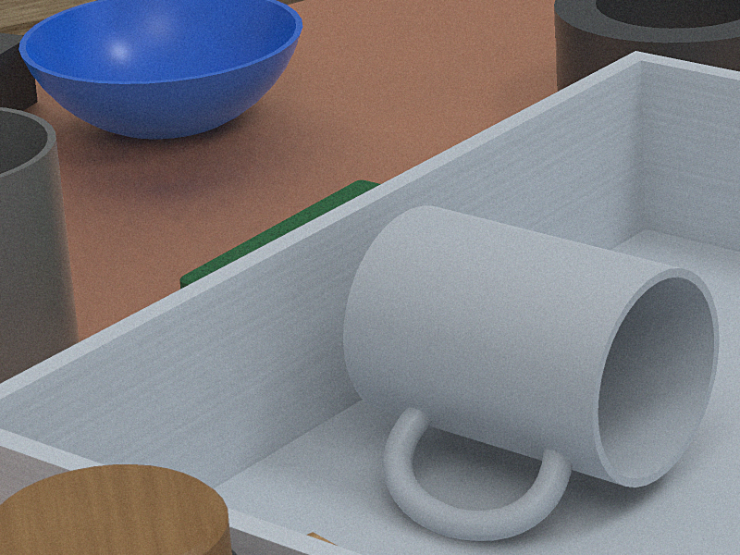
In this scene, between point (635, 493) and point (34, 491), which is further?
point (635, 493)

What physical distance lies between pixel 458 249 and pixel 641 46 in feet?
1.005

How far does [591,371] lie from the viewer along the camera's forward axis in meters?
0.911

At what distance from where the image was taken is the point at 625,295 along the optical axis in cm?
91.8

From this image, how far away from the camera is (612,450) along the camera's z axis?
966mm

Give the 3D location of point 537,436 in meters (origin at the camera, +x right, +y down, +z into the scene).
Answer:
(0.054, 0.051, 0.935)

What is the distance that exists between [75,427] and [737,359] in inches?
10.29

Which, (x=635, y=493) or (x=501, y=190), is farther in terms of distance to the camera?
(x=501, y=190)

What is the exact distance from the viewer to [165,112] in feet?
4.161

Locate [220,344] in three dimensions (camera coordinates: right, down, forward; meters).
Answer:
(-0.050, 0.022, 0.973)

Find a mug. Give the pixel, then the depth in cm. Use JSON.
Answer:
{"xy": [526, 358], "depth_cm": 92.6}

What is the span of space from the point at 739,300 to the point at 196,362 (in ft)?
0.786

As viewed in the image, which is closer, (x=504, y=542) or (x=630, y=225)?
(x=504, y=542)

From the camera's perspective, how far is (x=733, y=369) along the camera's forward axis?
3.429 ft

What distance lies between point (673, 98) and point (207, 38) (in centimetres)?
30.4

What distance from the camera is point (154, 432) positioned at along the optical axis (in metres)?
0.956

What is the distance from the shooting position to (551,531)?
0.945m

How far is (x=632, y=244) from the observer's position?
3.784 ft
